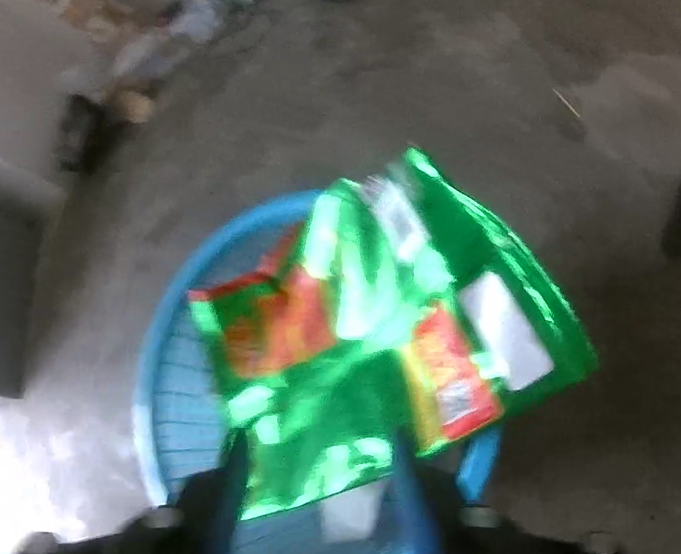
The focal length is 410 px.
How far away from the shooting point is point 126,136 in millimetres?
946

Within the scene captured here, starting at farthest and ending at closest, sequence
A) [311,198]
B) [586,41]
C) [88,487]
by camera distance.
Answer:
[88,487]
[586,41]
[311,198]

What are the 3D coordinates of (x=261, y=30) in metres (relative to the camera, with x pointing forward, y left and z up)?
(0.814, 0.171, 0.582)

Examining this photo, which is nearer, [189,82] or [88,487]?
[88,487]

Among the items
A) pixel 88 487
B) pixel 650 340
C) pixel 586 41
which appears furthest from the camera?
pixel 88 487

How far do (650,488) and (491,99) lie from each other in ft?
1.608

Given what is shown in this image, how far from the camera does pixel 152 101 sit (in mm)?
944

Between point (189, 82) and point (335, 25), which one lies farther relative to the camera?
point (189, 82)

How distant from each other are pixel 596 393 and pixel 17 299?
1349 mm

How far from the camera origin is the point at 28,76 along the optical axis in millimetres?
943

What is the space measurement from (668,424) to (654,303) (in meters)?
0.120

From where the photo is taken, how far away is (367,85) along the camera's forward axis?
1.936 ft

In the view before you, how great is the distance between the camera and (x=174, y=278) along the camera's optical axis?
0.639 m

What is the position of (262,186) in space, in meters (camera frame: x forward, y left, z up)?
(0.612, 0.118, 0.142)

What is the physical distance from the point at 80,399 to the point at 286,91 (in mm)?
714

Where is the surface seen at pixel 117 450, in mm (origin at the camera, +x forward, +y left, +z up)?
(582, 387, -288)

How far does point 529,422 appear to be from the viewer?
344mm

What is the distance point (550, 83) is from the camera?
0.455 meters

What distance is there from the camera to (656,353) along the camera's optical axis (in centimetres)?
30.6

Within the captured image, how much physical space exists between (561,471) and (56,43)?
1.776 metres

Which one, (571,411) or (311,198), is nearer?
(311,198)

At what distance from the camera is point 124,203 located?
818 mm

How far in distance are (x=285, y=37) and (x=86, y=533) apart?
3.568 feet
